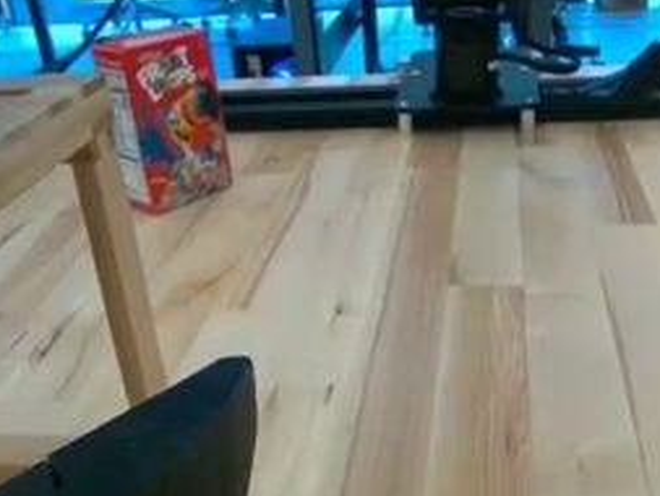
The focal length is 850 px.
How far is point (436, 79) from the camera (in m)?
0.747
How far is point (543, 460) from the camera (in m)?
0.355
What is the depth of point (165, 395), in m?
0.092
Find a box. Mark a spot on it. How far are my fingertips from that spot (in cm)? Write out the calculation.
Where the fingertips would meet: at (472, 394), depth ≈ 11.0 cm
Box: at (152, 66), depth ≈ 58.7 cm
Forward = object depth − fingertip depth = 58.7 − 11.0 = 47.7 cm
Right of the fingertips ≈ -17.8 cm
Down from the fingertips ≈ -14.4 cm
Straight-line distance = √(forward² + right² + down²) = √(47.7² + (-17.8)² + (-14.4)²) = 52.9 cm
